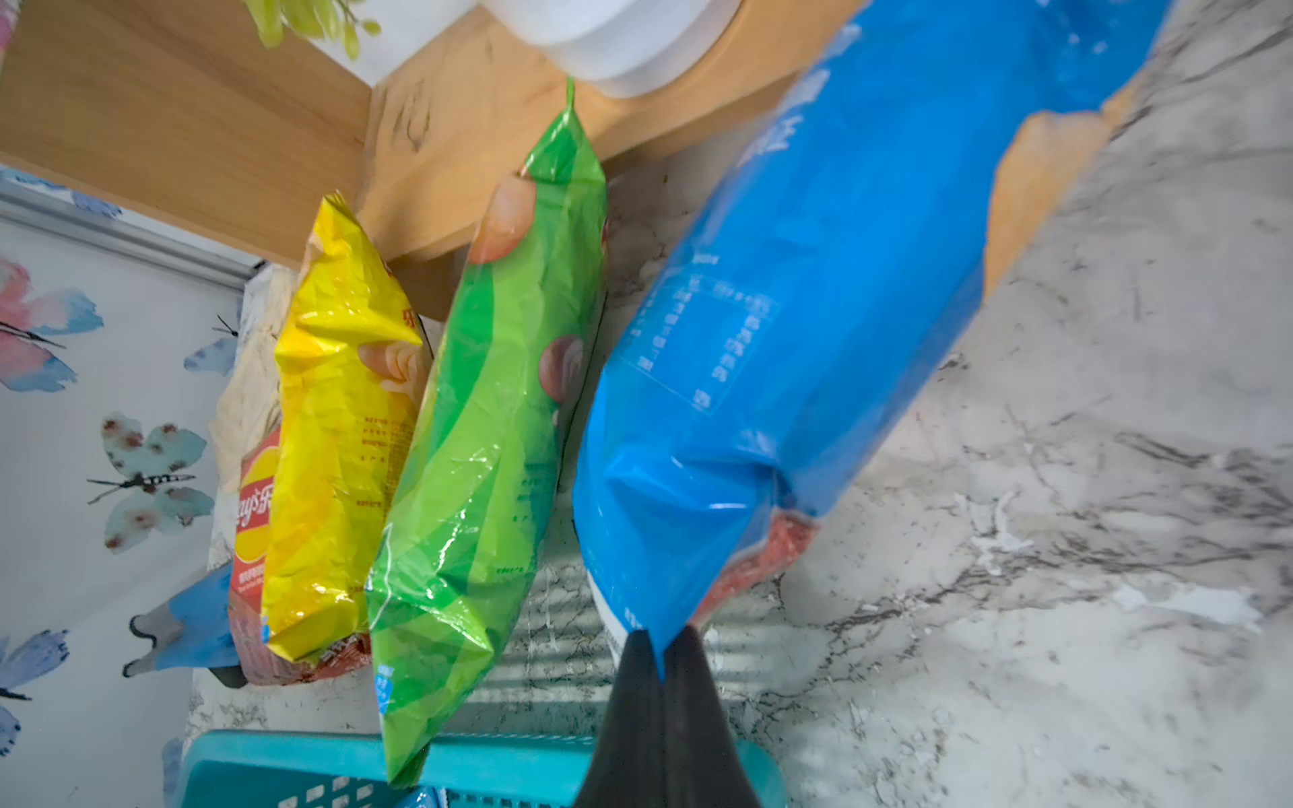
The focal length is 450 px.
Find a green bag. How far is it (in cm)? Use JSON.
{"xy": [451, 576], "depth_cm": 15.6}
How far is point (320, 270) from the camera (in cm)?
23.4
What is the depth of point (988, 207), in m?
0.09
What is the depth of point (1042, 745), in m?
0.16
